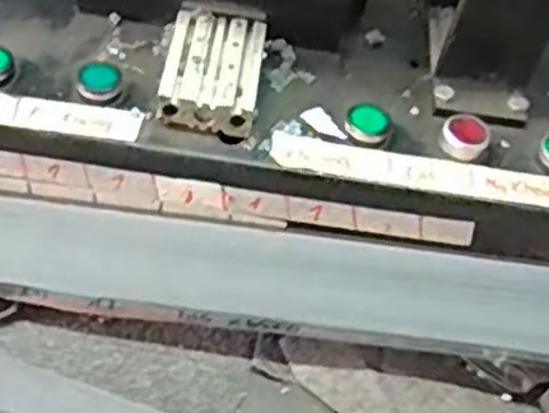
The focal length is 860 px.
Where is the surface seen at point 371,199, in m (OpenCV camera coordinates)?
(0.059, -0.004, 0.529)

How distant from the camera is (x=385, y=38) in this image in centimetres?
60.0

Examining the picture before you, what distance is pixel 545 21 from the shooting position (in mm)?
519

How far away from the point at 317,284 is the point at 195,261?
0.250 ft

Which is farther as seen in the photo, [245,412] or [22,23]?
[22,23]

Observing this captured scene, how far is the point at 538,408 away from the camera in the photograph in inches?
20.98

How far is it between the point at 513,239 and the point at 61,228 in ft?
0.926

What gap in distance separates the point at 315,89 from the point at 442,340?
0.175 meters

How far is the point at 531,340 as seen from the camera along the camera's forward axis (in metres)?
0.515

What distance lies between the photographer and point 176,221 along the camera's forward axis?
555 mm

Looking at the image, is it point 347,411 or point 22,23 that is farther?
point 22,23

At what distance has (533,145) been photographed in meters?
0.550

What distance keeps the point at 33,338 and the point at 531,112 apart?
34.1 centimetres

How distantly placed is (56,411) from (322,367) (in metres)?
0.157

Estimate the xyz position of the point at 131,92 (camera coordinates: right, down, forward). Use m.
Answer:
(-0.090, -0.072, 0.540)

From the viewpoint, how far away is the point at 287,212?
0.545 m

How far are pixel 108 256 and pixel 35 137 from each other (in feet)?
0.283

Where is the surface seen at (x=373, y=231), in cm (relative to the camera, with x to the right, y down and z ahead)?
(6.2, 1.5, 54.9)

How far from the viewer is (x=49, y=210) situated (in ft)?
1.809

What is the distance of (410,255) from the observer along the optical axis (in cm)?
54.7
